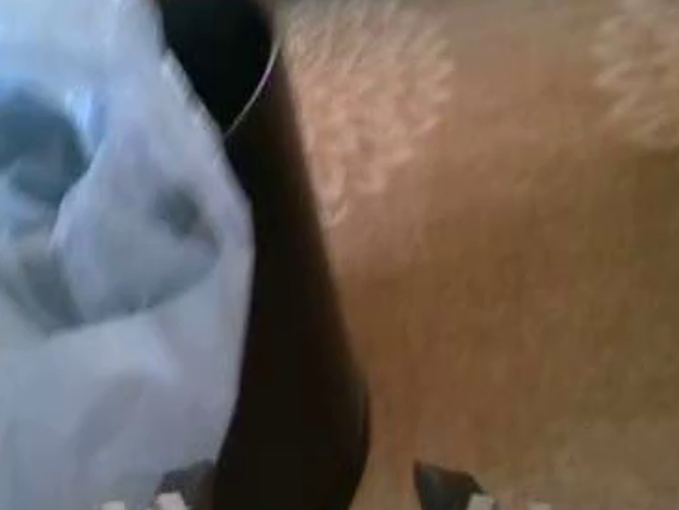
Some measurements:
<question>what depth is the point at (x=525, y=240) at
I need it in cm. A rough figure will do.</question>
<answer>58 centimeters</answer>
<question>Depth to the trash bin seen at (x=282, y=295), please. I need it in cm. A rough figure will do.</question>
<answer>36 centimeters</answer>
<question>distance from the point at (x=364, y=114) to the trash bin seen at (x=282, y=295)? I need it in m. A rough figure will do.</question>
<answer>0.44 meters</answer>
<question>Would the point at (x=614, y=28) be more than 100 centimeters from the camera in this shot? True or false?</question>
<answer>false</answer>
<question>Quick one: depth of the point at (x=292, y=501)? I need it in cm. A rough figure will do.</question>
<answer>41 centimeters</answer>
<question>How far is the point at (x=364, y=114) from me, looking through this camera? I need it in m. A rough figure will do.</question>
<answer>0.76 meters</answer>
